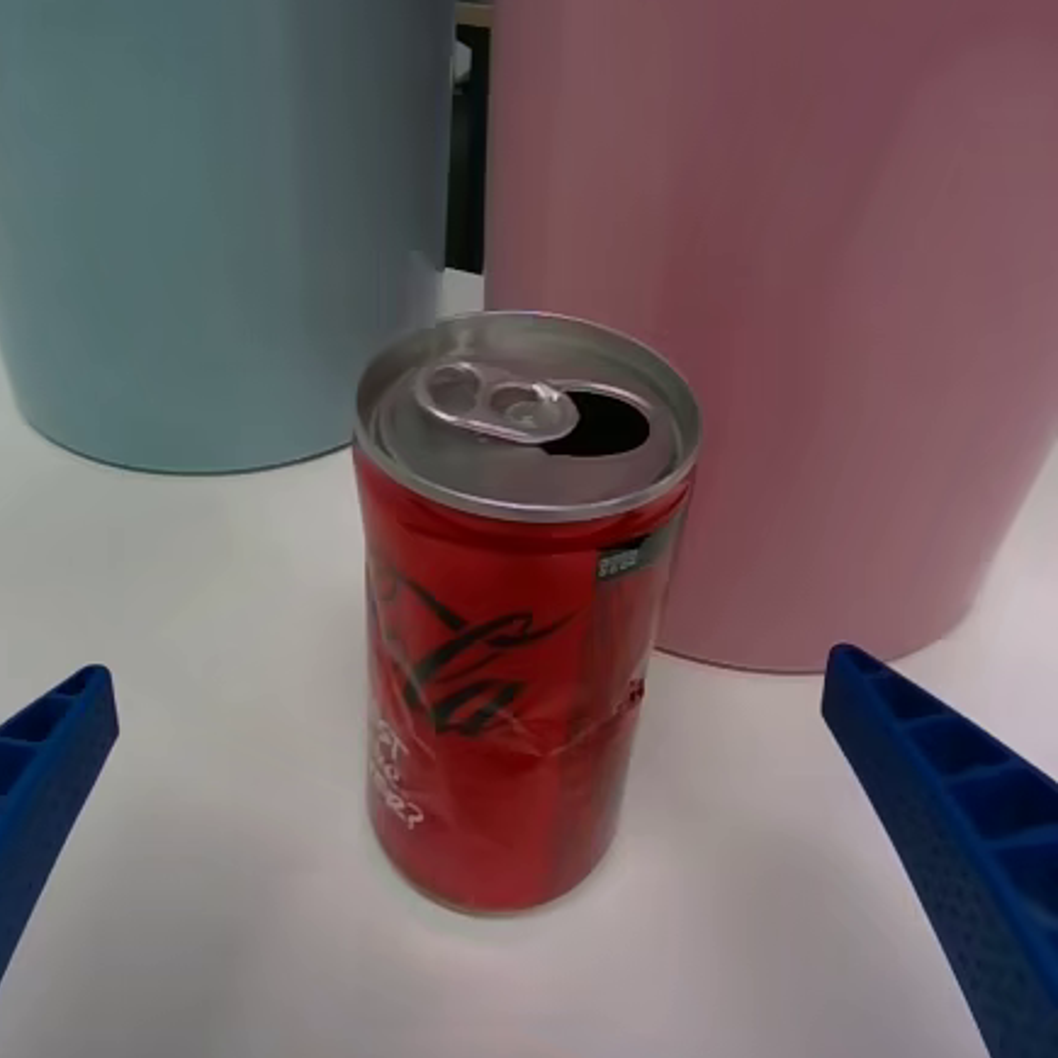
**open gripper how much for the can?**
4.6cm

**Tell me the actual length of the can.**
10.9cm

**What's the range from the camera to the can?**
13.1cm

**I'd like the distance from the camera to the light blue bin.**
21.4cm

